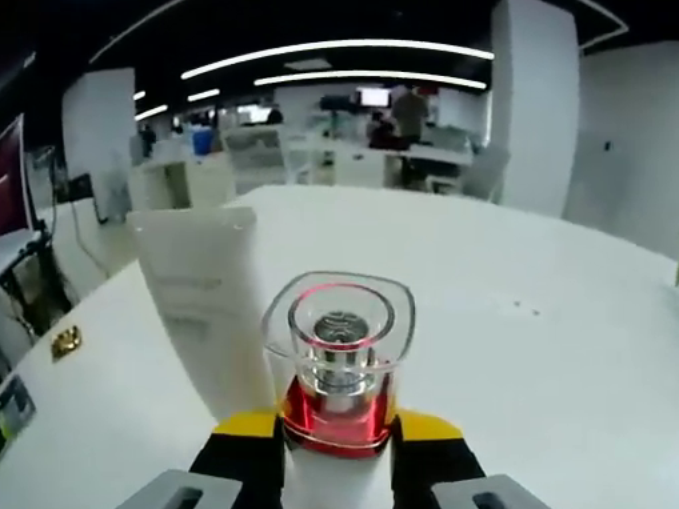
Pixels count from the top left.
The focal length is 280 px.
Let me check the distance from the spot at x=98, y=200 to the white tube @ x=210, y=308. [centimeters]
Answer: A straight line from the spot at x=98, y=200 to the white tube @ x=210, y=308 would be 411.3 cm long.
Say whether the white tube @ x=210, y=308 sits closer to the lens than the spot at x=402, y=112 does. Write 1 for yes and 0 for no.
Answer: 1
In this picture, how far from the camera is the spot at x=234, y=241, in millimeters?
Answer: The z-distance from the camera to the spot at x=234, y=241 is 87 mm.
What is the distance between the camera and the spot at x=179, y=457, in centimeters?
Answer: The camera sees the spot at x=179, y=457 at a depth of 15.6 cm.
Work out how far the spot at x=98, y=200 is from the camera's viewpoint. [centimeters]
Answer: The spot at x=98, y=200 is at a depth of 266.5 cm.
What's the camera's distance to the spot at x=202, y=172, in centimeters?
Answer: Measured from the camera, the spot at x=202, y=172 is 231.2 cm away.
